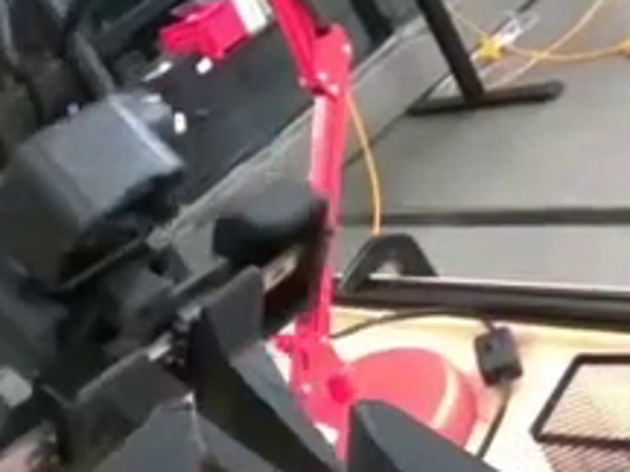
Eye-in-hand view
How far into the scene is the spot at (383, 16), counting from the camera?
4637 millimeters
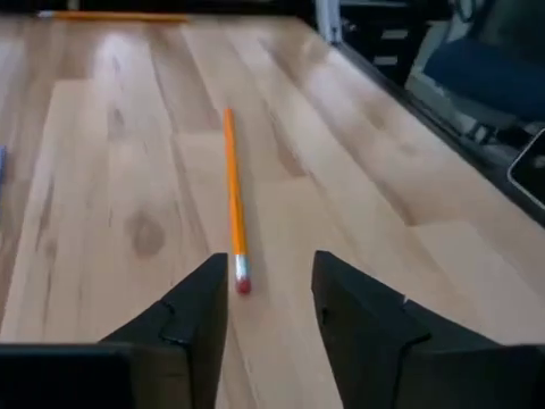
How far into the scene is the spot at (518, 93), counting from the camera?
1450 millimeters
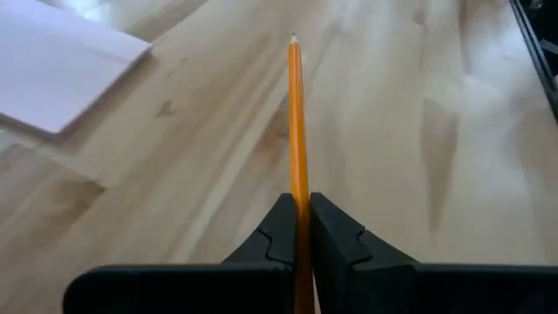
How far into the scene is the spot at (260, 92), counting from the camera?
170 millimeters
